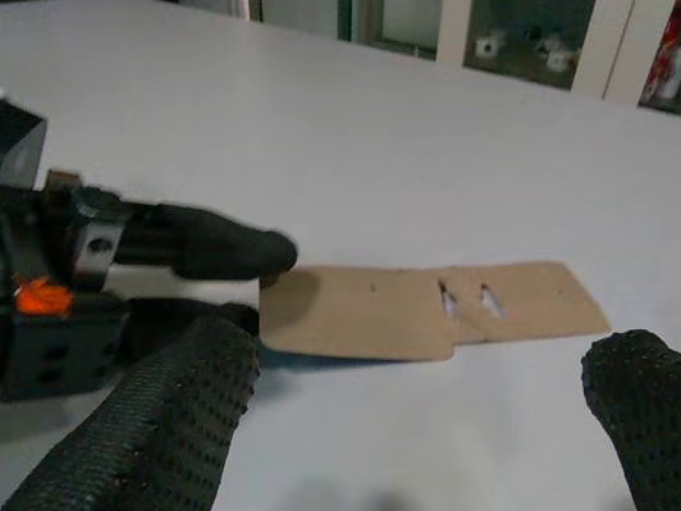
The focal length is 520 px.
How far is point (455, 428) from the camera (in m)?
0.183
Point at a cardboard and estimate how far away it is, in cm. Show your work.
Location: (347, 313)
Edge pixels: (261, 315), (599, 309)
Apparent size = sqrt((599 - 261)**2 + (315 - 309)**2) = 338 px
Actual size ~ 15.4 cm
Depth = focal length * actual size / apparent size = 520 * 15.4 / 338 = 23.7 cm
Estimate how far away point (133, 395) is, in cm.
7.0
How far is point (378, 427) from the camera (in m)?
0.181
